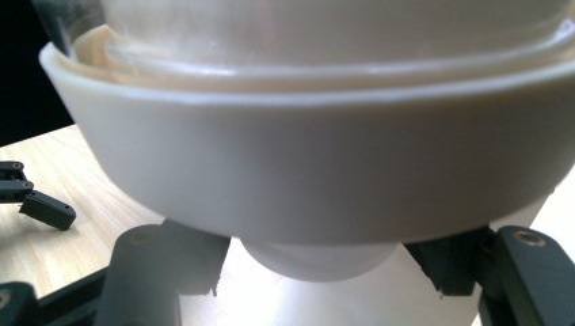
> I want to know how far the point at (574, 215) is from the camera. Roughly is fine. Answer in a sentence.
The camera is 27 cm from the point at (574, 215).
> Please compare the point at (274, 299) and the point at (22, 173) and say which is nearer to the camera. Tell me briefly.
Going with the point at (274, 299).
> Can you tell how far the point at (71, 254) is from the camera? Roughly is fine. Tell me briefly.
25 cm or so.
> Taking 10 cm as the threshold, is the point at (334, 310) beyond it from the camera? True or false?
True.
